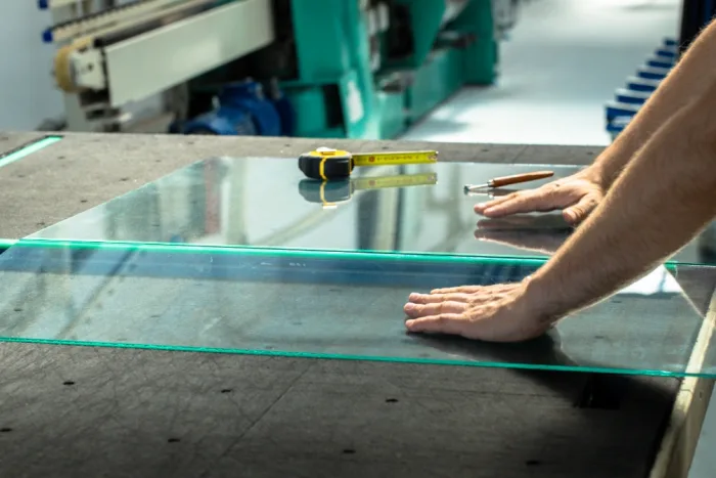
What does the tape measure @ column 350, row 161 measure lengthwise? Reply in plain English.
Looks like 0.20 m.
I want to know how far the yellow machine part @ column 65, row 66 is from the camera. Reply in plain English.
Roughly 3.56 m from the viewpoint.
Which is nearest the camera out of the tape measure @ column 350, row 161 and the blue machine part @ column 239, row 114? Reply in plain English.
That would be the tape measure.
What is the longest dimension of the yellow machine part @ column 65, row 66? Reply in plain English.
My estimate is 0.10 m.
